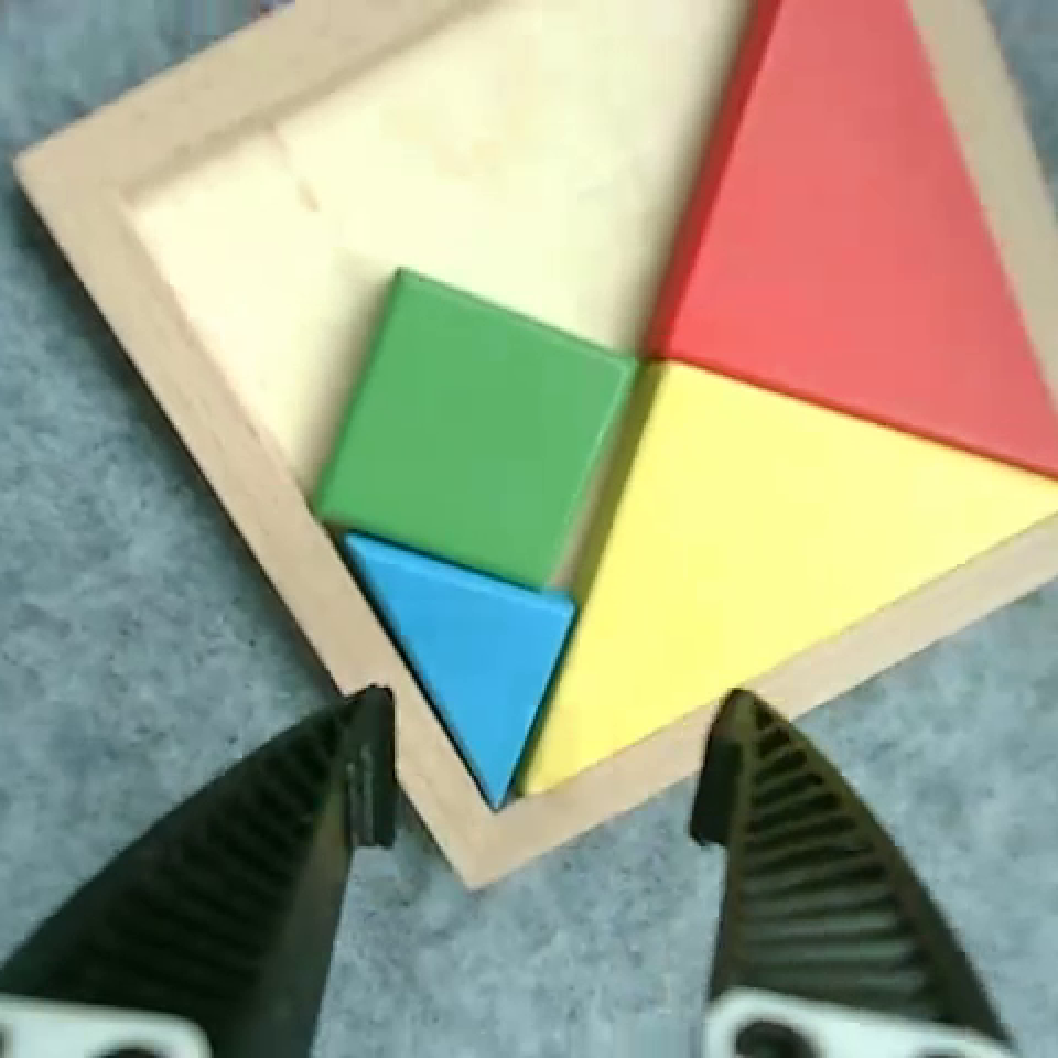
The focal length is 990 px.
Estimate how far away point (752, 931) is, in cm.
8.4
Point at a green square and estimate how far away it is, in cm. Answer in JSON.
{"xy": [483, 413], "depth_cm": 13.4}
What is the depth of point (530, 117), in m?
0.133
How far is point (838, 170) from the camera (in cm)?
13.2
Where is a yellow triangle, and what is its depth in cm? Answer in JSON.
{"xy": [776, 516], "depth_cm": 14.3}
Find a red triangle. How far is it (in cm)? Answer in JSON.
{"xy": [836, 276], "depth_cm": 13.5}
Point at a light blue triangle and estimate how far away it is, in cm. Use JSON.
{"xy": [477, 638], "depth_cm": 14.2}
